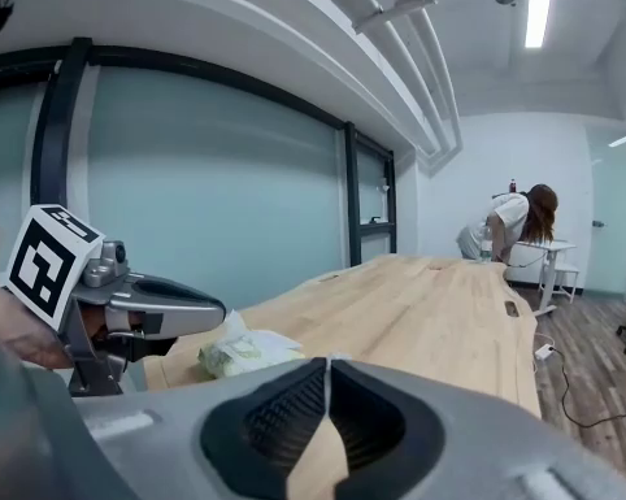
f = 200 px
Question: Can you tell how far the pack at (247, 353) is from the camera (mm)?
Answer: 259 millimetres, roughly.

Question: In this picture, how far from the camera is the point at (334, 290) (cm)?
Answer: Around 67.1 centimetres.

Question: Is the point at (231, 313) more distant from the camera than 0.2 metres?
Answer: Yes

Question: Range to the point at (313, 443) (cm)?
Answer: 16.8 centimetres from the camera.

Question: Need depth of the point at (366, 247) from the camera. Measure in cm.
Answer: Maybe 171.0 centimetres.

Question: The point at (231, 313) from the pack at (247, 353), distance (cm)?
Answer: approx 6.6 centimetres

